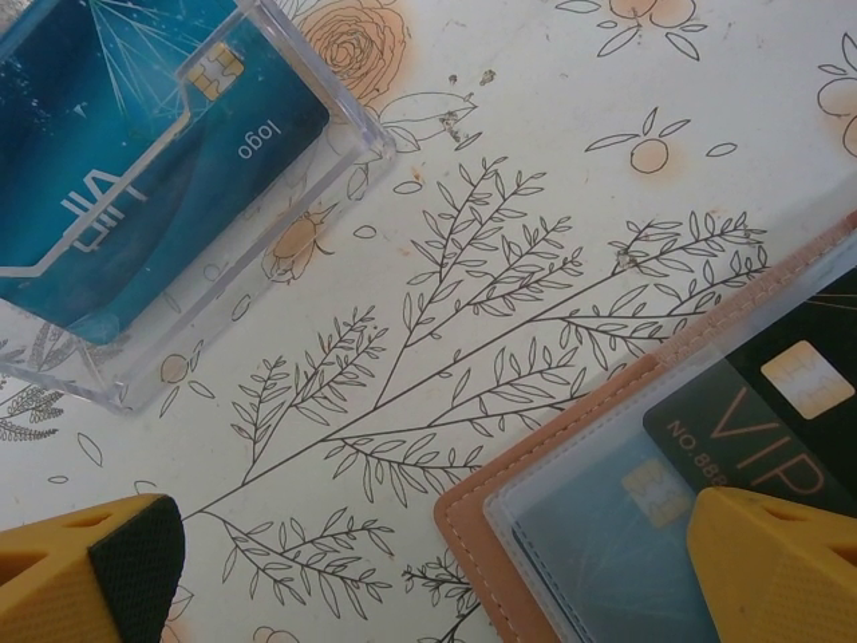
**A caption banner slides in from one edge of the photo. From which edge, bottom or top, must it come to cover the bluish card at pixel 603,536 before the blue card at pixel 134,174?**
bottom

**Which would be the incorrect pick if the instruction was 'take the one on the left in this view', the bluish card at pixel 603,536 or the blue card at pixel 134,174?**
the bluish card

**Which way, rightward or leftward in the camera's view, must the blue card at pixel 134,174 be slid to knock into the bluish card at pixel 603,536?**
rightward

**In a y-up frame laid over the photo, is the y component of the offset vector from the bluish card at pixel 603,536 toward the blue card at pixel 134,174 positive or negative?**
positive

